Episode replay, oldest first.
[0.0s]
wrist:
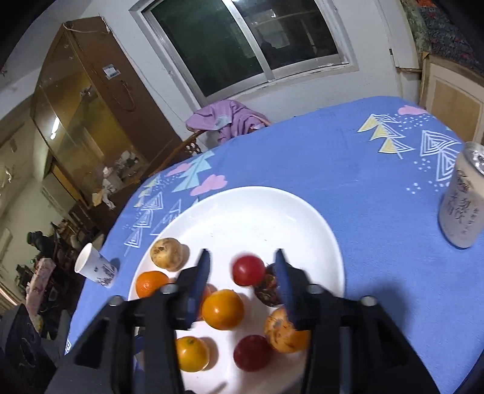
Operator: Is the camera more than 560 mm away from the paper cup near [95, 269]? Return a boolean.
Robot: false
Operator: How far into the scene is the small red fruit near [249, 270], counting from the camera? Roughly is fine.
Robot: about 149 mm
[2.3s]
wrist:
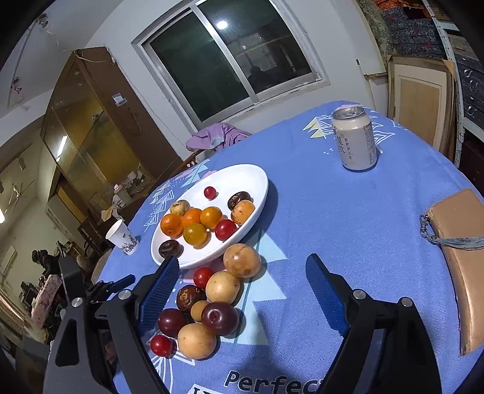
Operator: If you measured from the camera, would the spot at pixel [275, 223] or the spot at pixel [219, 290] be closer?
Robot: the spot at pixel [219, 290]
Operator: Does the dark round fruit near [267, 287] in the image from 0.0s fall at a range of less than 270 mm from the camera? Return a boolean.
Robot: true
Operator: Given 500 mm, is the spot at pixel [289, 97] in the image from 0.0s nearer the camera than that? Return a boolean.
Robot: false
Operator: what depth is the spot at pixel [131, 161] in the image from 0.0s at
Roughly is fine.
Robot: about 1327 mm
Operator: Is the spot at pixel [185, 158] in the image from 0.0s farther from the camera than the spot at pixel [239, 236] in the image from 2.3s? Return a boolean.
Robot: true
